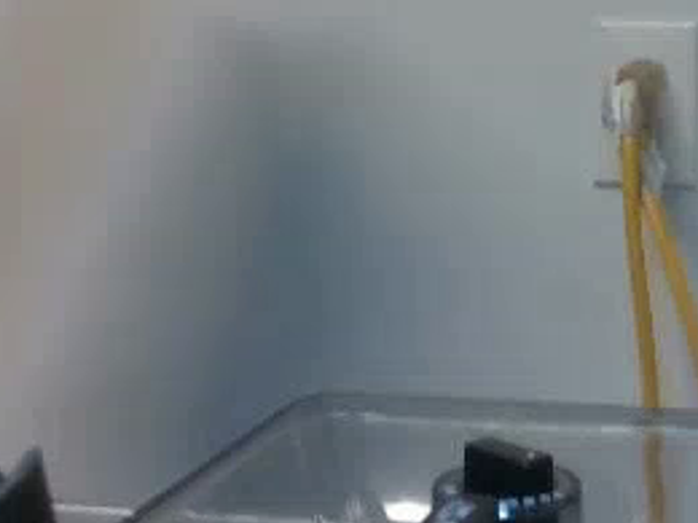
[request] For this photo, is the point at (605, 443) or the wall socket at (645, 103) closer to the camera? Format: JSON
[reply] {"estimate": "point at (605, 443)"}
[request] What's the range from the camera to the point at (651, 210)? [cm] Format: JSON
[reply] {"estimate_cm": 112.2}
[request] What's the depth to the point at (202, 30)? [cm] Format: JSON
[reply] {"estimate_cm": 126.2}
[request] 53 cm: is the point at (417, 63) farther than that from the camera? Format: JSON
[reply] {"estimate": true}
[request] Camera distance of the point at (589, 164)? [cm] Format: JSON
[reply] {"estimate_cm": 116.9}
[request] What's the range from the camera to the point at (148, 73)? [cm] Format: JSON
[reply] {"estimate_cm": 128.6}
